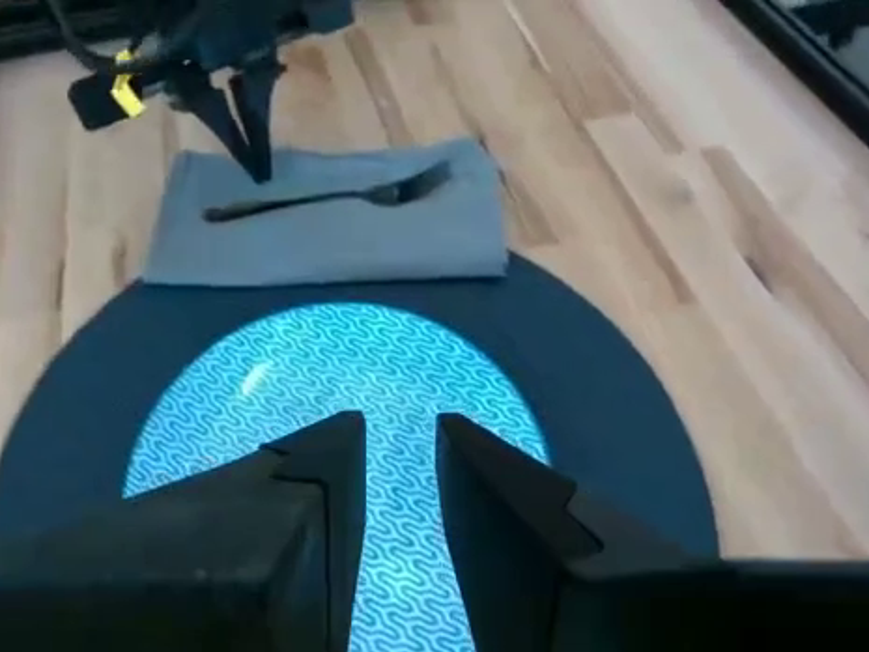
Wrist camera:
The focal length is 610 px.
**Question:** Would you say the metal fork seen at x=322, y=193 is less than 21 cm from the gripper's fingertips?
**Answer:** No

